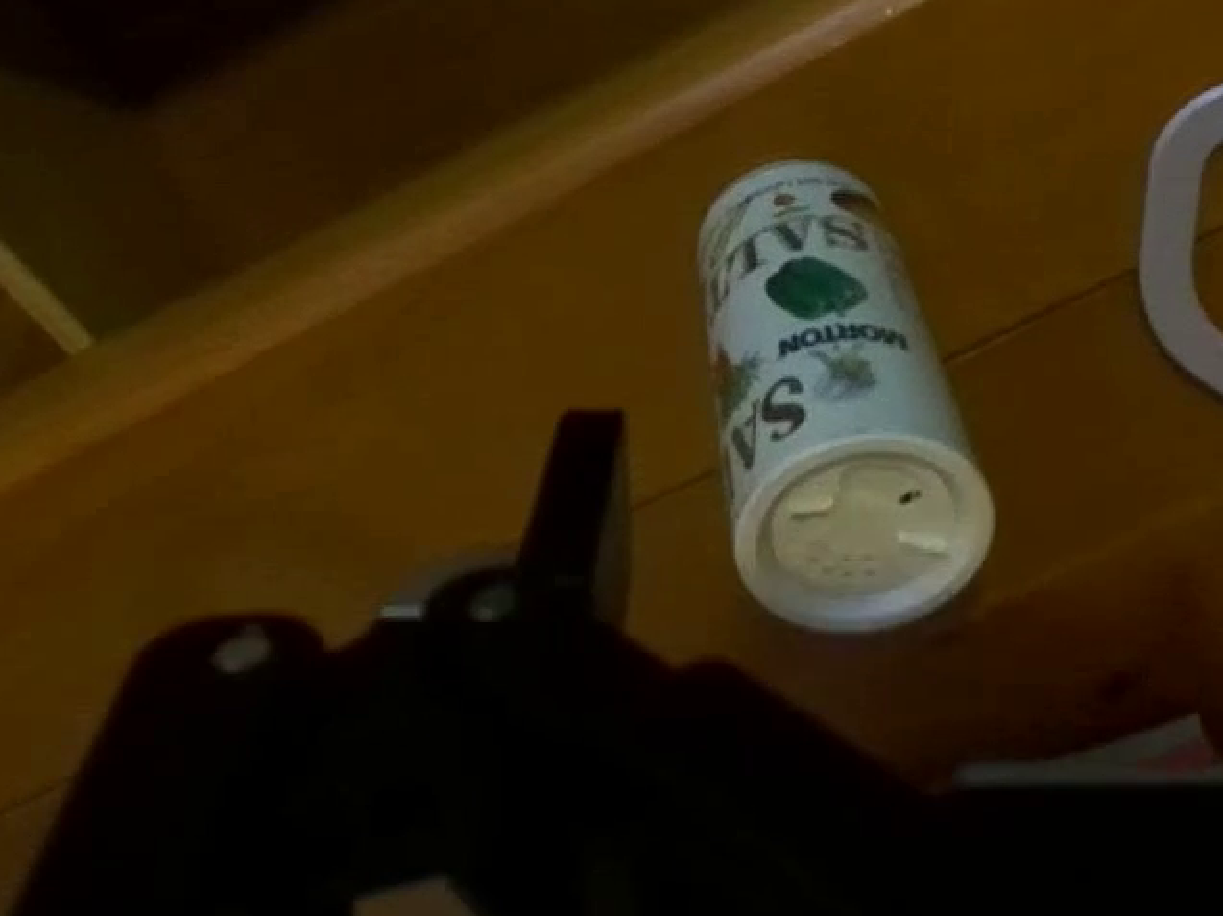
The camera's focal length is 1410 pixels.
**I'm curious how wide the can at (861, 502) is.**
Side to side, the width of the can at (861, 502) is about 3.7cm.

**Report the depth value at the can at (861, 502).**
The range from the camera to the can at (861, 502) is 21.3cm.

